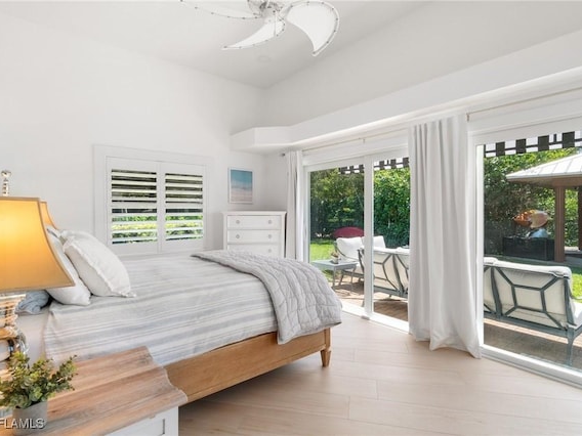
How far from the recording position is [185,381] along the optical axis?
1.72 m

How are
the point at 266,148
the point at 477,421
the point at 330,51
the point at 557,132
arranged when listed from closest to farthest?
the point at 477,421 < the point at 557,132 < the point at 330,51 < the point at 266,148

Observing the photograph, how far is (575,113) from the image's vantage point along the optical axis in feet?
6.96

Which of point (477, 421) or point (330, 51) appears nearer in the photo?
point (477, 421)

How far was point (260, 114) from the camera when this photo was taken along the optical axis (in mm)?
5014

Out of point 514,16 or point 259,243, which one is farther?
point 259,243

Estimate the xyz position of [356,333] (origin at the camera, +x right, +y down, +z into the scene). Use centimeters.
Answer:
(66, 116, 320)

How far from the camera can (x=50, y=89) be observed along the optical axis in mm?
3359

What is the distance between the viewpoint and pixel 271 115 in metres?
4.91

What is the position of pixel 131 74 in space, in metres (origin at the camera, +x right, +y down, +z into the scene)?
(-1.87, -1.70, 3.83)

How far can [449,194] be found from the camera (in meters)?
2.73

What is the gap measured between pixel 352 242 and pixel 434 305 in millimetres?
1322

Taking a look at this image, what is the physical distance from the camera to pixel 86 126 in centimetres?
355

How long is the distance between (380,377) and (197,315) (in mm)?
1435

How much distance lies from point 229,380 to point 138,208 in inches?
106

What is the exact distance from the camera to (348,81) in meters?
3.68

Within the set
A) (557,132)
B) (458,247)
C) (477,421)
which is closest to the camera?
(477,421)

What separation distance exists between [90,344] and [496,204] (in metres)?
2.99

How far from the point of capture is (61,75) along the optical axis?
3417mm

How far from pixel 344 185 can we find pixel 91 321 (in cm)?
309

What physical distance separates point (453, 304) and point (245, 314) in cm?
190

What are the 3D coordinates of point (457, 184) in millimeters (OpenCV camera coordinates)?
(1424, -285, 2683)

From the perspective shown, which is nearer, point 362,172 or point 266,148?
point 362,172
